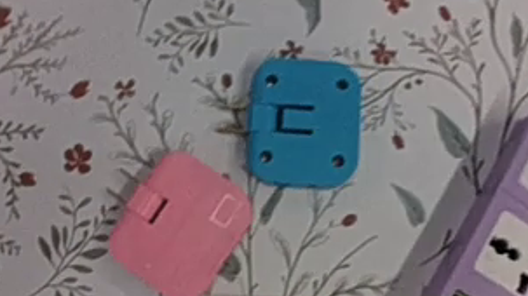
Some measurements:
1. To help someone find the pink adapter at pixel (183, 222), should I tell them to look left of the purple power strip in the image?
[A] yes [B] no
[A] yes
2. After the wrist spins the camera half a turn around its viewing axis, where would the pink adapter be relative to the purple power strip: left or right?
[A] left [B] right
[B] right
